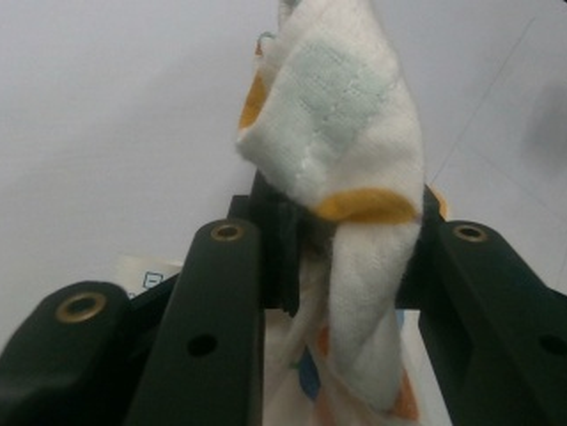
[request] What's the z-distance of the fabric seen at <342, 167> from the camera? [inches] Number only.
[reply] 3.1
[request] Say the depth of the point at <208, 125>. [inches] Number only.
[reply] 7.8
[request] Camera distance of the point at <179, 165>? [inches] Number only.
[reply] 7.3
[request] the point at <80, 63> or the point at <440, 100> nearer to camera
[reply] point at <80, 63>
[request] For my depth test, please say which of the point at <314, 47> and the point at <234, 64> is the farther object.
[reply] point at <234, 64>
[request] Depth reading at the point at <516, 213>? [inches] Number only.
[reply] 8.9
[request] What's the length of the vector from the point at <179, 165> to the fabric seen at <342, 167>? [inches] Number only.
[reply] 4.8
